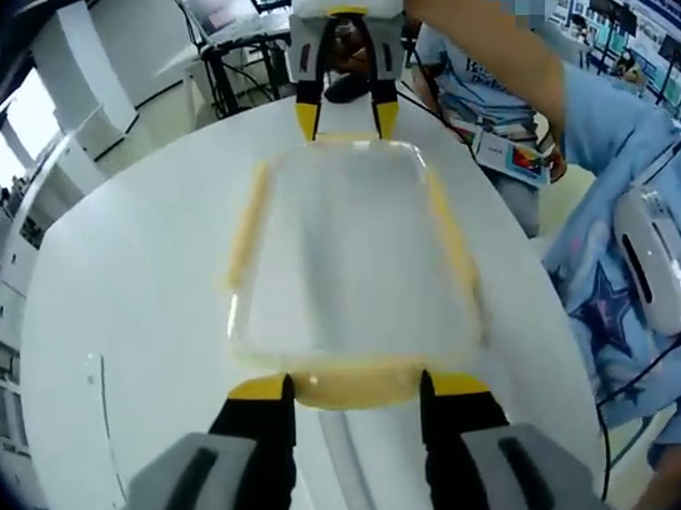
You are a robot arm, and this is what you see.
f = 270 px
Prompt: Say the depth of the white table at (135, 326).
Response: 24.1cm

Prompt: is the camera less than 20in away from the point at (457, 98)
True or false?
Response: False

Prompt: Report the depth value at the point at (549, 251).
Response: 36.2cm

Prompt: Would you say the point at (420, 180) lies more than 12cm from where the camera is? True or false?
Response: True

